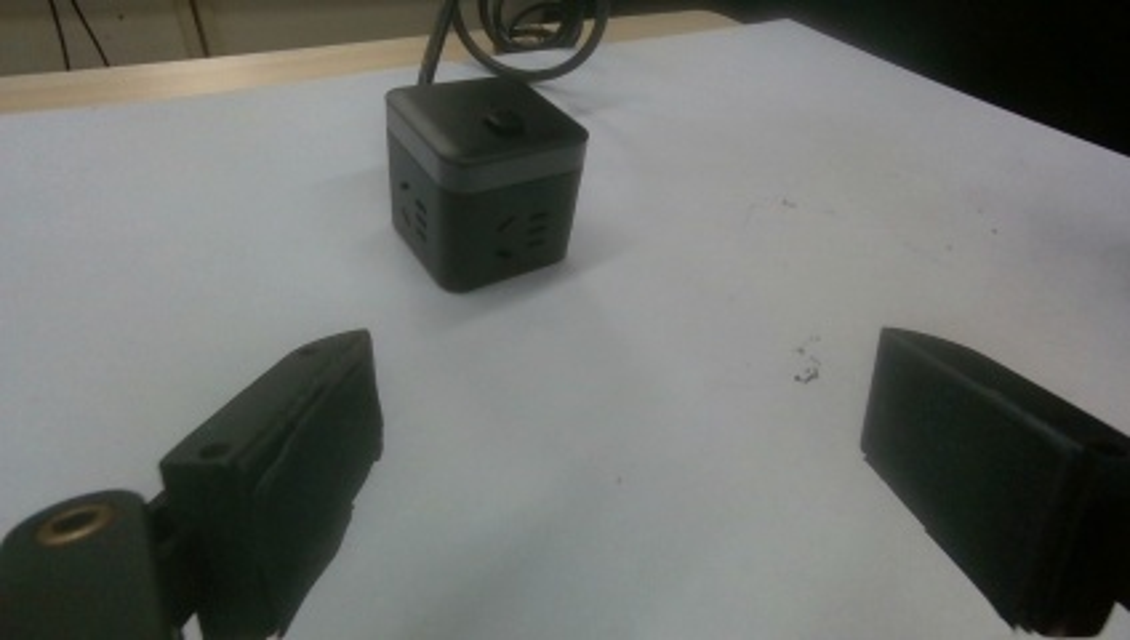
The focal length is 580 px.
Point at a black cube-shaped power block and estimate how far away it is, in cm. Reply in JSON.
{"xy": [483, 142], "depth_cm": 19.4}
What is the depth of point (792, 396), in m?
0.21
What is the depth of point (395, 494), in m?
0.16
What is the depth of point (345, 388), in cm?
8.0
